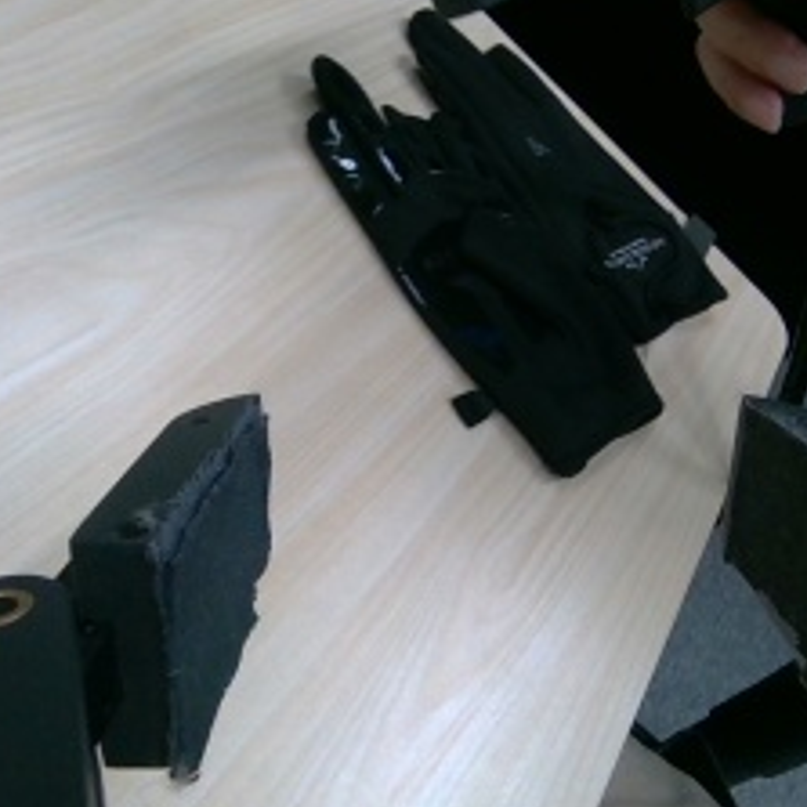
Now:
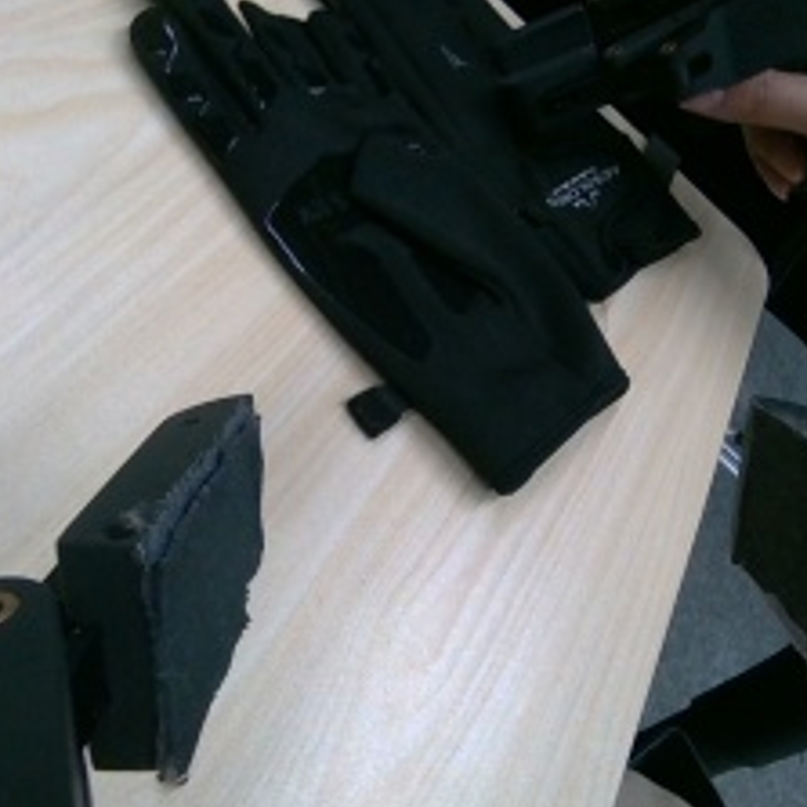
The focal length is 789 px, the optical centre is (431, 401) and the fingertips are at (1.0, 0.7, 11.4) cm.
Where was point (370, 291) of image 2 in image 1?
[472, 321]
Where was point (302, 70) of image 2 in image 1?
[425, 157]
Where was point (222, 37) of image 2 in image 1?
[372, 132]
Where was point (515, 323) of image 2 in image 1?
[576, 353]
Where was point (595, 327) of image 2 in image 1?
[638, 363]
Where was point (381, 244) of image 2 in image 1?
[479, 288]
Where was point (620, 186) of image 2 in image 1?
[664, 253]
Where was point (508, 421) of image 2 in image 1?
[568, 424]
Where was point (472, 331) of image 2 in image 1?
[544, 356]
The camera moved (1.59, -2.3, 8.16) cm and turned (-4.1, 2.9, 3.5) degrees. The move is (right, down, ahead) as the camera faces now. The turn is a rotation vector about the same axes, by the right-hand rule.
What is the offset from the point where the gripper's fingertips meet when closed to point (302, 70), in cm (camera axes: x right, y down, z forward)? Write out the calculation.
Match in image 1: (425, 157)
Lens distortion: small
Corrected for the turn = (425, 157) rotated by (4.1, -2.9, -3.5) degrees = (367, 95)
Disparity in x = 367 - 302 = 65 px
Pixels from centre = 367 - 431 = -64 px
Depth = (focal length · move right - pixels from centre · move ahead) / disparity = (789 · 1.59 - (-64) · 8.16) / 65 = (1254.51 - (-522.24)) / 65 = 1776.75 / 65 = 27.3 cm
Right of the camera = (x - centre x) · depth / focal length = (302 - 431) · 27.3 / 789 = -4.5 cm
Down from the camera = (y - centre y) · depth / focal length = (70 - 401) · 27.3 / 789 = -11.5 cm
From the fingertips = (right, down, depth) - fingertips = (-4.5, -11.5, 27.3) - (1.0, 0.7, 11.4) = (-5.5, -12.2, 15.9) cm
Between the fingers? no
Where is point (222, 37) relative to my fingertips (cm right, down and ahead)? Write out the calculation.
Match in image 1: (372, 132)
Lens distortion: small
Corrected for the turn = (372, 132) rotated by (4.1, -2.9, -3.5) degrees = (311, 71)
Disparity in x = 311 - 222 = 89 px
Pixels from centre = 311 - 431 = -120 px
Depth = (focal length · move right - pixels from centre · move ahead) / disparity = (789 · 1.59 - (-120) · 8.16) / 89 = (1254.51 - (-979.2)) / 89 = 2233.71 / 89 = 25.1 cm
Right of the camera = (x - centre x) · depth / focal length = (222 - 431) · 25.1 / 789 = -6.6 cm
Down from the camera = (y - centre y) · depth / focal length = (37 - 401) · 25.1 / 789 = -11.6 cm
From the fingertips = (right, down, depth) - fingertips = (-6.6, -11.6, 25.1) - (1.0, 0.7, 11.4) = (-7.6, -12.3, 13.7) cm
Between the fingers? no
